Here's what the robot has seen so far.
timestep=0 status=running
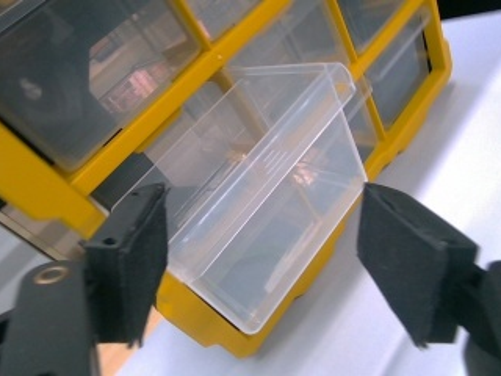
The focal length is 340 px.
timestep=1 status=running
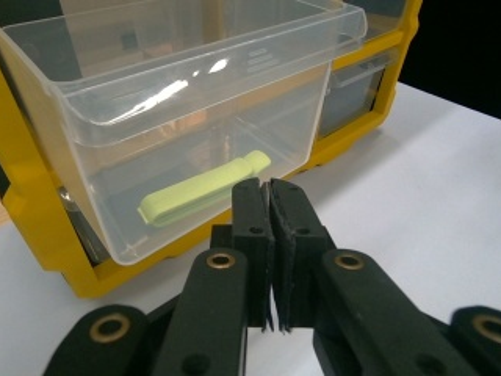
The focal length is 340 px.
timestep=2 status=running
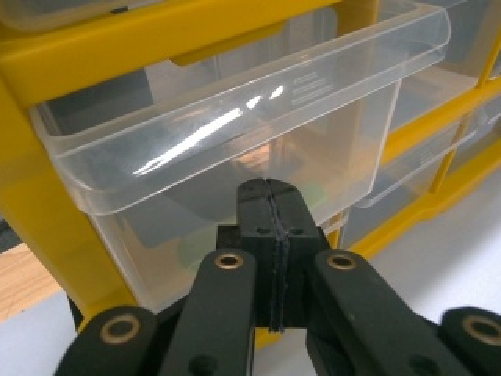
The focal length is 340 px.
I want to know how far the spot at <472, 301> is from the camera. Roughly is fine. 0.25 metres
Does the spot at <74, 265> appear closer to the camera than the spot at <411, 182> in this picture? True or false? true
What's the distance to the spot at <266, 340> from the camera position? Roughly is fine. 0.22 metres
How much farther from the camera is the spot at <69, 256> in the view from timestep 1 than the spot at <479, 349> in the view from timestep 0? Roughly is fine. 0.14 metres
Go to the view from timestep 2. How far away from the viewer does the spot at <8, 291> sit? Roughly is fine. 0.29 metres
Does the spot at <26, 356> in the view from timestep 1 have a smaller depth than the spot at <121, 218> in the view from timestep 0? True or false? false
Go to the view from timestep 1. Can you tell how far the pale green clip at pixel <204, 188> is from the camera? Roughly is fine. 0.15 metres
